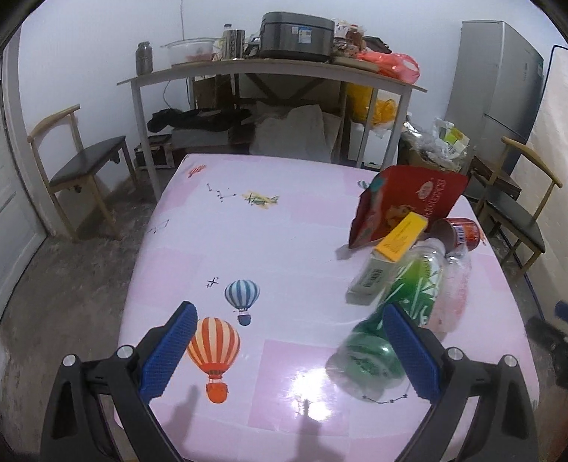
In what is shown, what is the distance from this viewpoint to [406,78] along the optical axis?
0.686 metres

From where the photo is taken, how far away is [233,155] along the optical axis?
0.546 metres

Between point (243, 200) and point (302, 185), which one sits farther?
point (302, 185)

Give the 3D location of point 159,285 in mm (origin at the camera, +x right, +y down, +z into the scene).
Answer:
(-158, 68, 255)

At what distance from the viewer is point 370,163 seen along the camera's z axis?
59.65 inches

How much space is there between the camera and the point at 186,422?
141 millimetres

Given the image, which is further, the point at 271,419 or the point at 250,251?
the point at 250,251

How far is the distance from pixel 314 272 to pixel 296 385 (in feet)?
0.480

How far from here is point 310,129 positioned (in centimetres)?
122.7

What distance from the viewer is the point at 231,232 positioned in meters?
0.336

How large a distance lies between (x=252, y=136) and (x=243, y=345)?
1083mm

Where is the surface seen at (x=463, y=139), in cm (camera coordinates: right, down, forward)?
(133.8, -71.2, 122.6)

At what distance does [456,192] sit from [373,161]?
133.5 cm

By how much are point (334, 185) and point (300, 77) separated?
134.1cm

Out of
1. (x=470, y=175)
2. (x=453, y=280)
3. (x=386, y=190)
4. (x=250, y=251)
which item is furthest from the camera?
(x=470, y=175)

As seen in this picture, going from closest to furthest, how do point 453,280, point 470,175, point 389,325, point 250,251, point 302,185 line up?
point 389,325, point 453,280, point 250,251, point 302,185, point 470,175

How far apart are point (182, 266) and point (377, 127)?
63.27 inches

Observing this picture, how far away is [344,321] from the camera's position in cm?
24.0

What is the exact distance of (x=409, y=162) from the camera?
4.561ft

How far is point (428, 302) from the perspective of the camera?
0.193 m

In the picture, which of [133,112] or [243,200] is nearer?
[243,200]

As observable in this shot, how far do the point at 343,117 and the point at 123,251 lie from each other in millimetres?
1440

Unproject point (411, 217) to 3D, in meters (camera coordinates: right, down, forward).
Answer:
(0.175, -0.020, 0.280)
